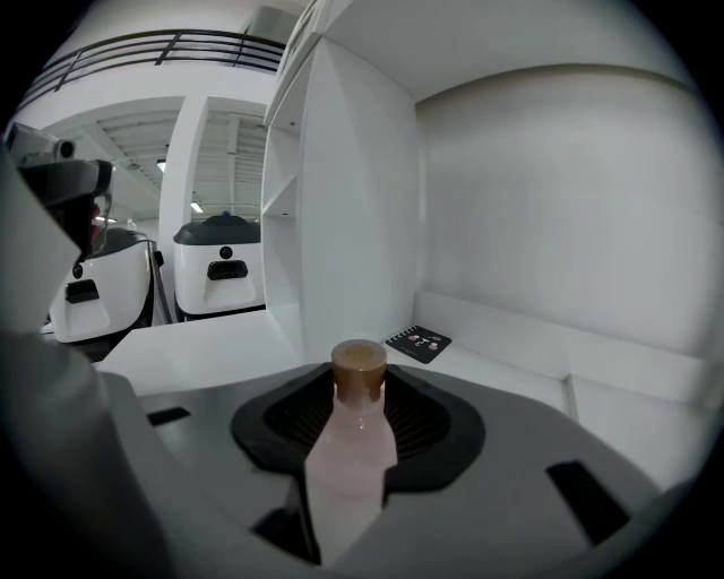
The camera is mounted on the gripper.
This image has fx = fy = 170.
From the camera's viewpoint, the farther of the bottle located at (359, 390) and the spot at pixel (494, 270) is the spot at pixel (494, 270).
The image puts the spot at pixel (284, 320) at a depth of 37 centimeters.
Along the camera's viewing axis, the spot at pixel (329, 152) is 17 centimeters out.
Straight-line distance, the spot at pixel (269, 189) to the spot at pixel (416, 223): 35 centimeters.
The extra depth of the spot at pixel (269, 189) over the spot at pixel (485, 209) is 12 centimeters.
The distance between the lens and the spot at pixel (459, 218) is 28 centimeters.
